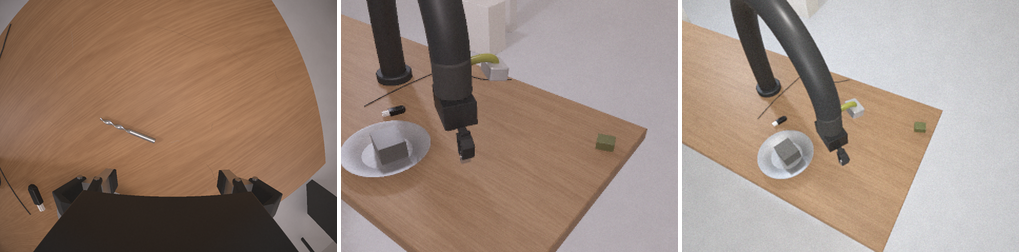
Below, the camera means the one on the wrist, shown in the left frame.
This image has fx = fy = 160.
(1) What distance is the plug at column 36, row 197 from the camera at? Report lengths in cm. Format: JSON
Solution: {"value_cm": 19.1}
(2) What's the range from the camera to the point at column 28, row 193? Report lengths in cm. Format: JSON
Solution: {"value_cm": 20.5}
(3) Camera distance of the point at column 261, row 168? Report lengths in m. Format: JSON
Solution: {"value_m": 0.192}
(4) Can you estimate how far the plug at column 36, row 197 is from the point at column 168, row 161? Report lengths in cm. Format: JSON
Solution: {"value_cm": 23.2}
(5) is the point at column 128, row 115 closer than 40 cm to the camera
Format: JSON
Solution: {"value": true}
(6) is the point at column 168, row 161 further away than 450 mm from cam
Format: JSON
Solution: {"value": false}
